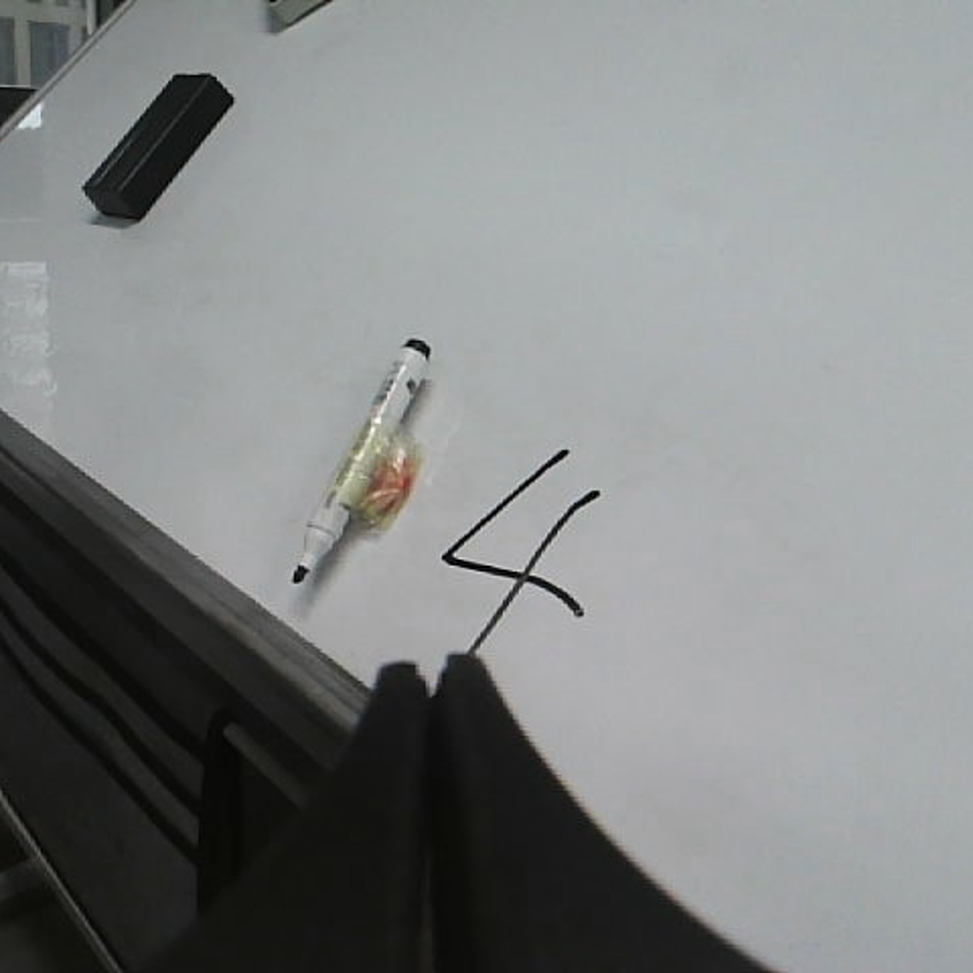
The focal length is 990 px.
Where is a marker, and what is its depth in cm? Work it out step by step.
Location: (402, 384)
Edges: (297, 582), (423, 343)
Size in pixels = √((423 − 297)² + (582 − 343)²) = 270 px
True size ≈ 12.7 cm
Distance = focal length × true size / size in pixels = 990 × 12.7 / 270 = 46.6 cm
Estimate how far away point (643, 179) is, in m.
0.493
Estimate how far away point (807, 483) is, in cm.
36.7
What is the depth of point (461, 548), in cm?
42.1
